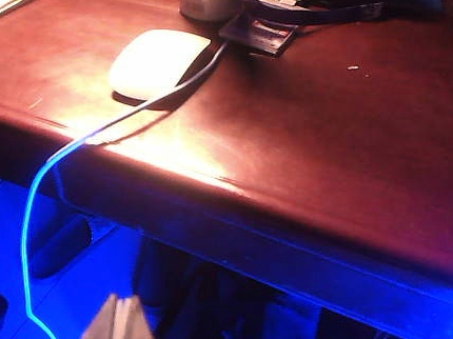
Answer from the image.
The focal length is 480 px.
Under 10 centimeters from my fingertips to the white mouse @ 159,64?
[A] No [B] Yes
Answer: A
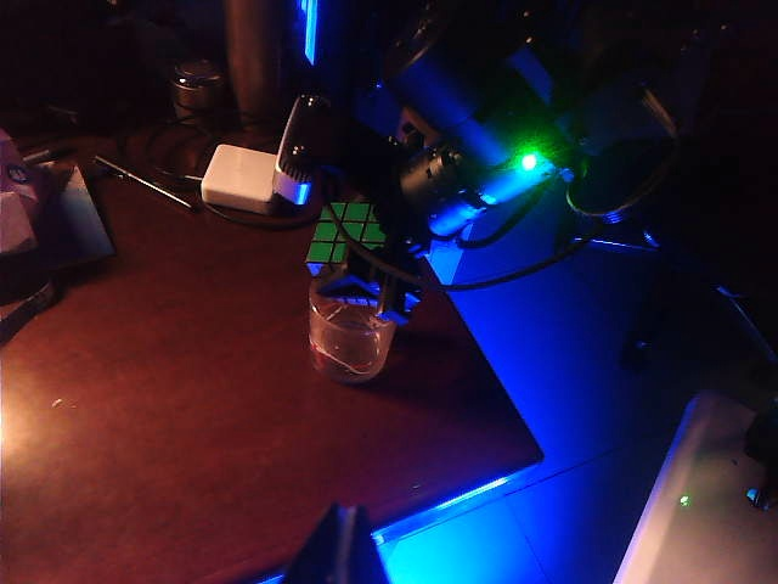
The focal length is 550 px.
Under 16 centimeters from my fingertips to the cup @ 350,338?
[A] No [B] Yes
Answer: A
